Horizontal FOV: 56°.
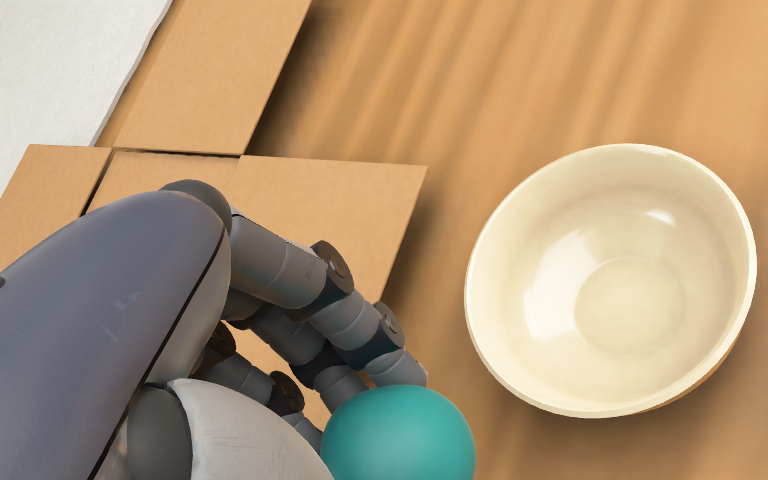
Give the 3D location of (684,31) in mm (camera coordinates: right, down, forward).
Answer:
(144, -100, 346)

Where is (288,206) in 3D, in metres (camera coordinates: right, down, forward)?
(-0.055, -0.019, 0.412)

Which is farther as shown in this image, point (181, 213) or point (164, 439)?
point (181, 213)

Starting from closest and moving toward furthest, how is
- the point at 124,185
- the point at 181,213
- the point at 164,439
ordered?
the point at 164,439 < the point at 181,213 < the point at 124,185

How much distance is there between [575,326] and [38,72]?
695 millimetres

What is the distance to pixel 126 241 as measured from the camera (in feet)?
0.369

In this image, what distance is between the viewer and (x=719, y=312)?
0.879ft

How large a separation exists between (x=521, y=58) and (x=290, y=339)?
259mm

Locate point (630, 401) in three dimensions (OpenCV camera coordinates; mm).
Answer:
(91, 60, 267)

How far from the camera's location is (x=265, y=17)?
0.514 metres

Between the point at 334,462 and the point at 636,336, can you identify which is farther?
the point at 636,336

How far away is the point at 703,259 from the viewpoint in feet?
0.923

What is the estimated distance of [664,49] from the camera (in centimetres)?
34.8

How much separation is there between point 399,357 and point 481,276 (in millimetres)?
117

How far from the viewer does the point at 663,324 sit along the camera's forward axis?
0.286m

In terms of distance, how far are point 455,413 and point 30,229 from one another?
0.506m

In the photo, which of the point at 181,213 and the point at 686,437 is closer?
the point at 181,213

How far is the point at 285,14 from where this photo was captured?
500mm

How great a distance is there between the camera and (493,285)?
0.307m

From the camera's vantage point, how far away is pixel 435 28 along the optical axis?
1.473 feet

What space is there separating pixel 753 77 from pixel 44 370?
12.54 inches

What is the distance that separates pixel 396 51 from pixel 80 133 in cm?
35.0

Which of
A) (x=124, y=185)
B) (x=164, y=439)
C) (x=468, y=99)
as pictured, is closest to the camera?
(x=164, y=439)
